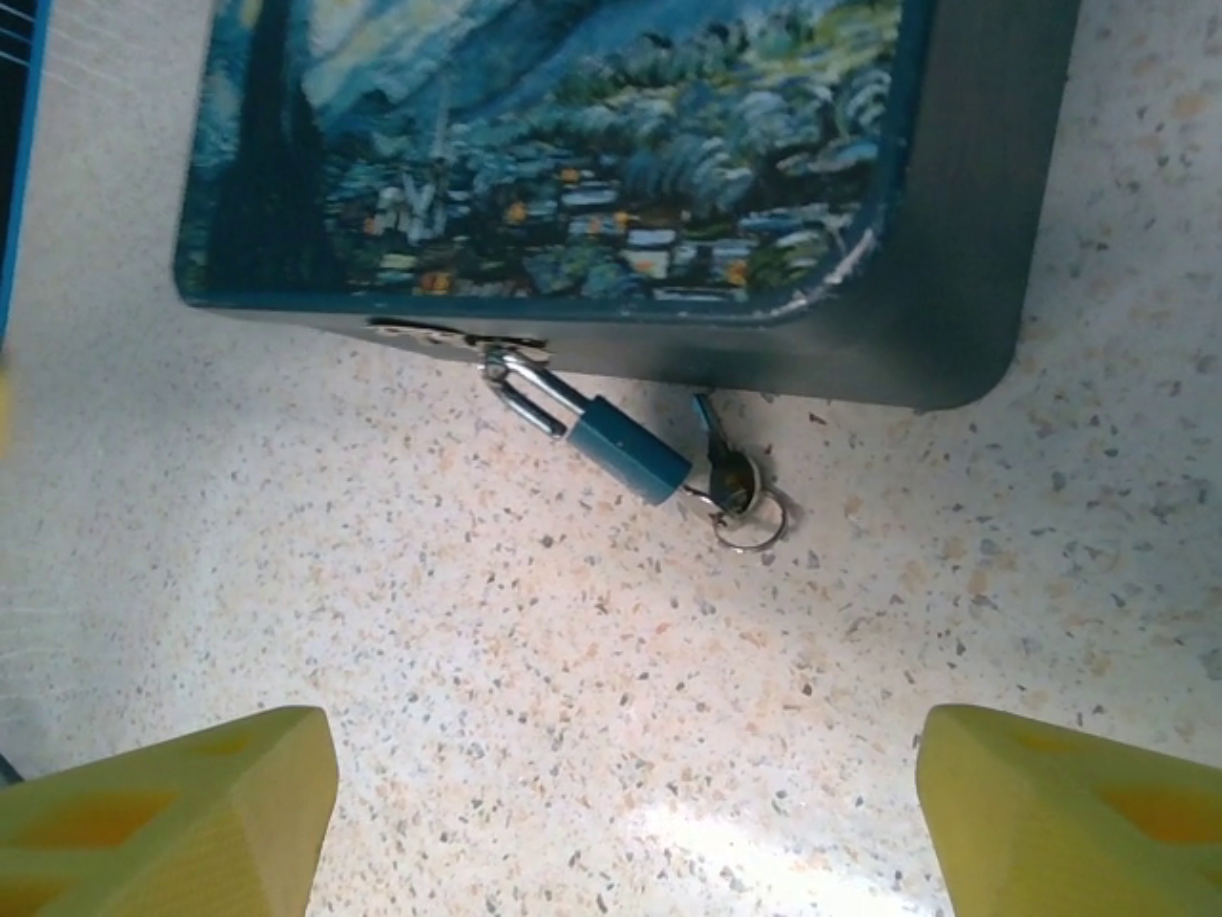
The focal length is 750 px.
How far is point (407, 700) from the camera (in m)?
0.23
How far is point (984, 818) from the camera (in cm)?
7.8
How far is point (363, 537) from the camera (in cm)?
24.6
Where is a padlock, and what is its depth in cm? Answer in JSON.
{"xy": [604, 434], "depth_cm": 15.7}
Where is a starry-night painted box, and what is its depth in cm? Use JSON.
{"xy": [778, 195], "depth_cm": 7.9}
